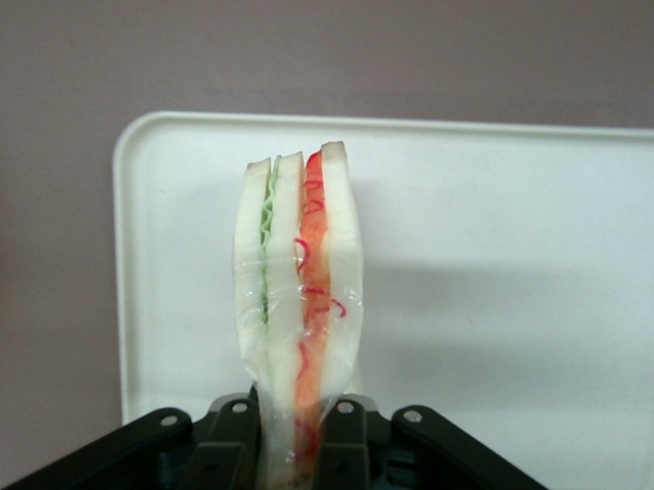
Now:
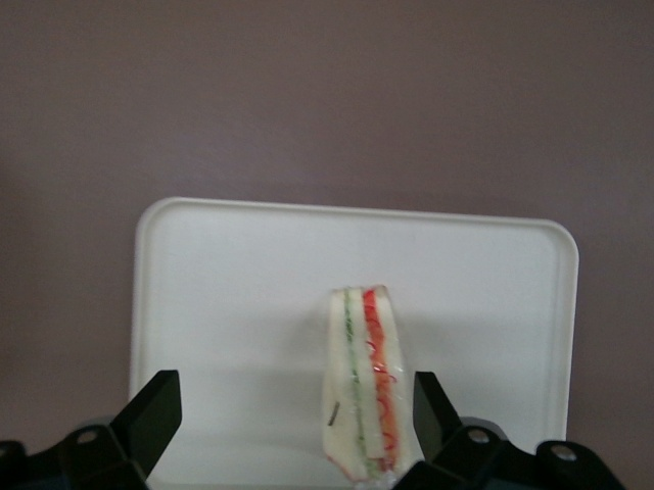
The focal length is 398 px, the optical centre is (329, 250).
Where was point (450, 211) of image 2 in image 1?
[533, 124]
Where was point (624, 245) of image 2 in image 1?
out of view
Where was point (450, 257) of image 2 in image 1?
[530, 188]
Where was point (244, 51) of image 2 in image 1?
out of view
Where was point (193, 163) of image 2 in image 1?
[181, 66]
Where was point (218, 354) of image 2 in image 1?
[225, 317]
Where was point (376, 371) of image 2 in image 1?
moved
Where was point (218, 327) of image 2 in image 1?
[223, 283]
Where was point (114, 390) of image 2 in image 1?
[103, 360]
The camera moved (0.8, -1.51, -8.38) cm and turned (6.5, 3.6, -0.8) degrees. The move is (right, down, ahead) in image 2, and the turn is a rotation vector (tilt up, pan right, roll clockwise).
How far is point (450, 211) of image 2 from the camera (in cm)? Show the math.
In image 1: (533, 124)
Lens distortion: small
Corrected for the turn = (533, 124) rotated by (-6.5, -3.6, 0.8) degrees = (499, 178)
Parallax in x = 499 - 450 = 49 px
Pixels from centre = 499 - 329 = 170 px
Depth = (focal length * move right - pixels from centre * move ahead) / parallax = (398 * 0.8 - 170 * (-8.38)) / 49 = (318.4 - (-1424.6)) / 49 = 1743 / 49 = 35.6 cm
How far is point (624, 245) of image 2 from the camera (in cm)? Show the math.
In image 1: out of view, so can't triangulate
Depth by eye ≈ 35.9 cm
